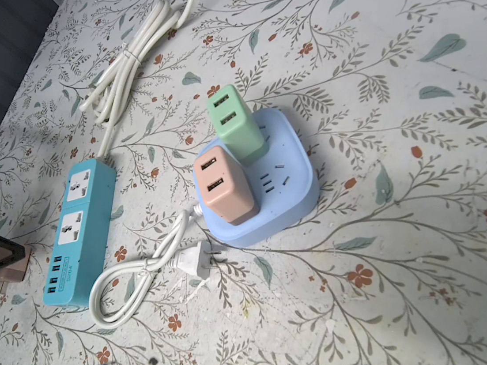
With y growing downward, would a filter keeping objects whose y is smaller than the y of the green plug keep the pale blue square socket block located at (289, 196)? No
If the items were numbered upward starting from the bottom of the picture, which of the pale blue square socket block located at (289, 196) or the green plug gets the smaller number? The pale blue square socket block
